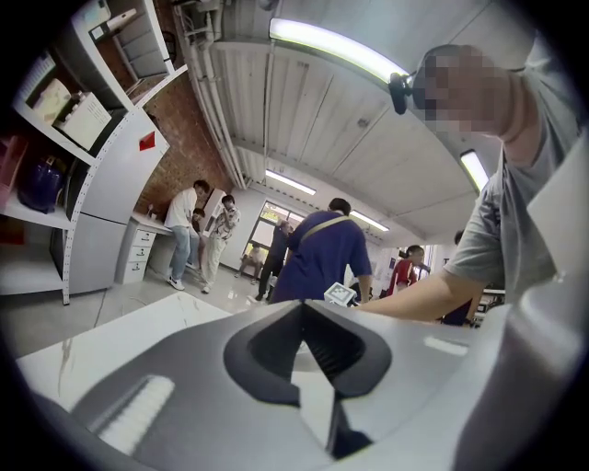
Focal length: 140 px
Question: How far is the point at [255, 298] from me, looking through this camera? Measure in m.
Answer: 2.6 metres.

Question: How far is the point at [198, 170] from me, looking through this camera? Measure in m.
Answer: 2.2 metres.

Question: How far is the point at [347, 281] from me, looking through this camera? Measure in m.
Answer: 4.3 metres.

